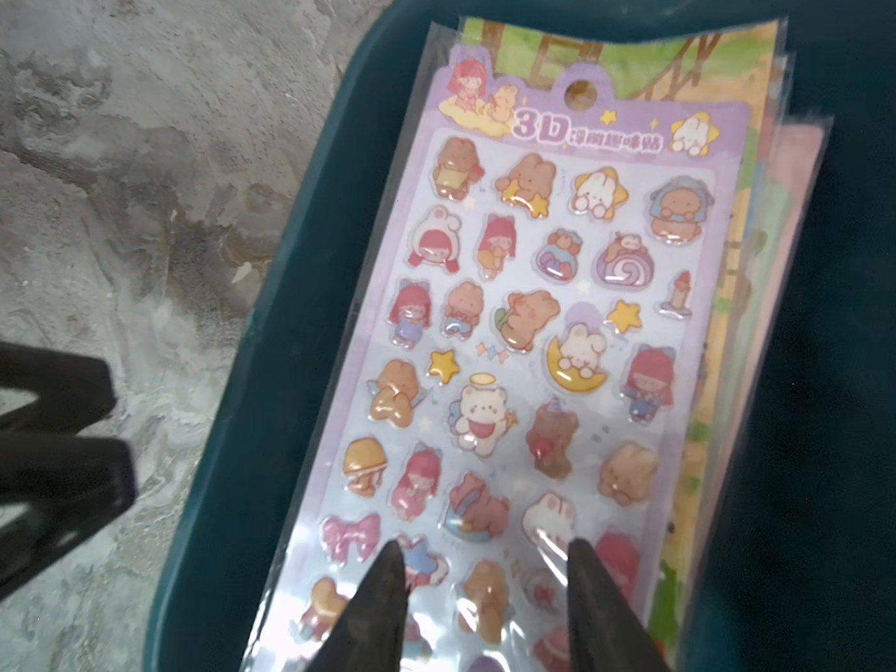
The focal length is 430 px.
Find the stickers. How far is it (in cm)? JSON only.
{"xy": [538, 312], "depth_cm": 12.7}
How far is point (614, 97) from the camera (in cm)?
13.5
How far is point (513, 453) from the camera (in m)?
0.123
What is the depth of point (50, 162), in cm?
28.6
